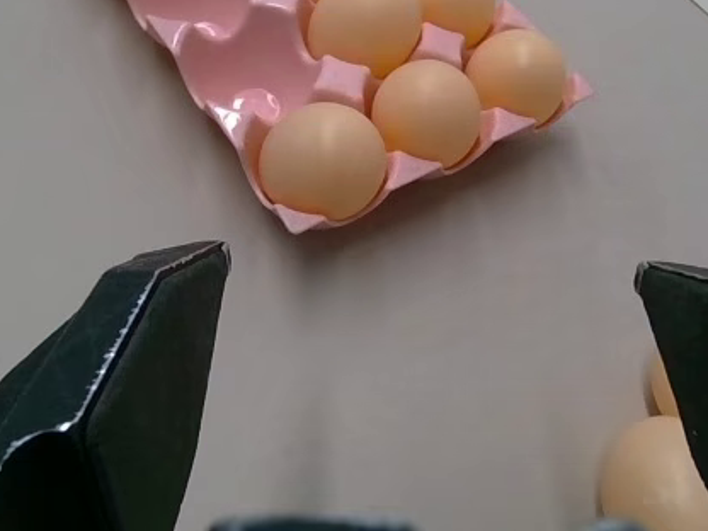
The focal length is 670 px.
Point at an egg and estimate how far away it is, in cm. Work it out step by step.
Location: (324, 155)
Endpoints: (264, 142), (386, 175)
Size in the image = sqrt((386 - 264)**2 + (175 - 142)**2) = 126 px
Real size ~ 4.0 cm
Distance = focal length * real size / size in the image = 670 * 4.0 / 126 = 21.3 cm
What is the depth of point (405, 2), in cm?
24.5
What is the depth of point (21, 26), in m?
0.273
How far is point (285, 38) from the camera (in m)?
0.248
